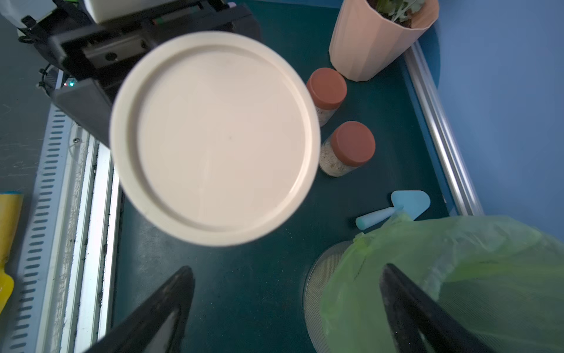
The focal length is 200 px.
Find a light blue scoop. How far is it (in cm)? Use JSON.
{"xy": [412, 201], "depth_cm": 47.8}
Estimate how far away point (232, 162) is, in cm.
8.1
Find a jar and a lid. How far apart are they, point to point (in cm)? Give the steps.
Jar: pixel (349, 147), depth ~ 36.9 cm
Lid: pixel (214, 129), depth ~ 8.0 cm
Offset across the image ~ 15.4 cm
Depth offset = 36.9 - 8.0 = 28.9 cm
Distance = sqrt(offset across the image**2 + depth offset**2) = sqrt(15.4**2 + 28.9**2) = 32.7 cm
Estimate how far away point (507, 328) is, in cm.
25.0
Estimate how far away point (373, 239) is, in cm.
26.3
